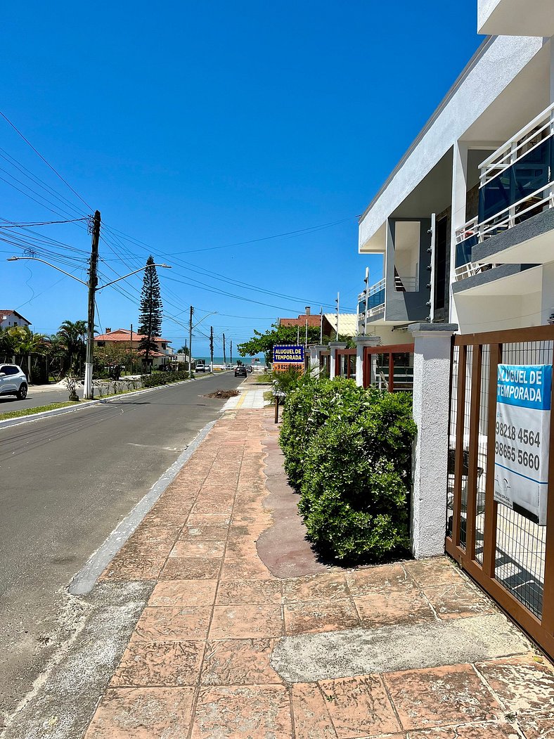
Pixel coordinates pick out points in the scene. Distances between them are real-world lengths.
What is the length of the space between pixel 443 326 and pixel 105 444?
33.3 feet

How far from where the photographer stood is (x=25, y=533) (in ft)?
20.2

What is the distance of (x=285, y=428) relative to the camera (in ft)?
27.7

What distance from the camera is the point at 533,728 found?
8.59 feet

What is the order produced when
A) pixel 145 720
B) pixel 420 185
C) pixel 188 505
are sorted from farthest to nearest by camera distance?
pixel 420 185 > pixel 188 505 > pixel 145 720

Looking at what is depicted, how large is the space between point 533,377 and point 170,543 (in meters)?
4.08

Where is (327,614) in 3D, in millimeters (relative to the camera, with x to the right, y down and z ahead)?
(375, 1824, 3920)

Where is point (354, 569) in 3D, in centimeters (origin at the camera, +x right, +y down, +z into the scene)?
(70, 179, 471)

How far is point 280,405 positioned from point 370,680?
56.0 feet

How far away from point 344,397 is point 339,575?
167 centimetres

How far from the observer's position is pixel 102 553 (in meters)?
5.48

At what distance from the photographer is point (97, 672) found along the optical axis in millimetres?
3365

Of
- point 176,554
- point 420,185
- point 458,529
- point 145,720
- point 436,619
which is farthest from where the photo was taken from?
point 420,185

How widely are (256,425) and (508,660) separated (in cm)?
1305

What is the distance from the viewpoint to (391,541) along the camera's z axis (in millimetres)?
4680

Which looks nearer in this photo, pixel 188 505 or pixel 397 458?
pixel 397 458

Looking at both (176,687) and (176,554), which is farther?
(176,554)

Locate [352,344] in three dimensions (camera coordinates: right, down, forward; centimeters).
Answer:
(215, -72, 1499)

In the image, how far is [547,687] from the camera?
2889 millimetres

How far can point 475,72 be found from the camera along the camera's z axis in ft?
33.9

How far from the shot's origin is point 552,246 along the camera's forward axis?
24.0 ft

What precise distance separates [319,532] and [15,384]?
76.3ft

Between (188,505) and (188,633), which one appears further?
(188,505)
